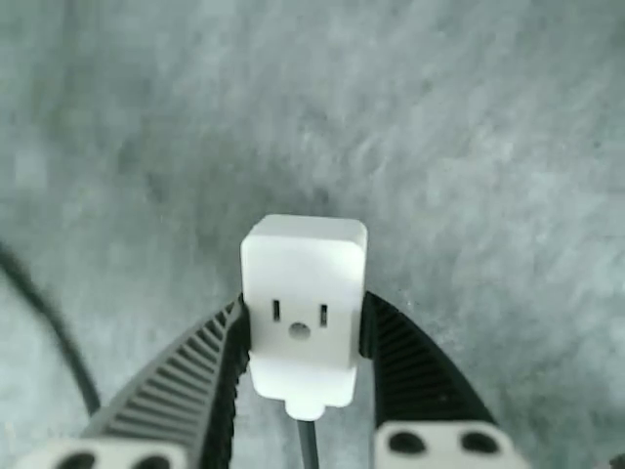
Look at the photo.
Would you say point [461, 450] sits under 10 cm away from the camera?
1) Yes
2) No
1)
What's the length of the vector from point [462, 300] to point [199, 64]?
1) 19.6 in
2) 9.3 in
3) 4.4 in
3)
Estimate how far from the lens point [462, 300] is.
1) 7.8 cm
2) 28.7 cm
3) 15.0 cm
3)
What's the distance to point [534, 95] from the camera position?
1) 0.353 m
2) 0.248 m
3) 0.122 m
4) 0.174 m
3)
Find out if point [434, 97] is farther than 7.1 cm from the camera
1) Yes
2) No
1)
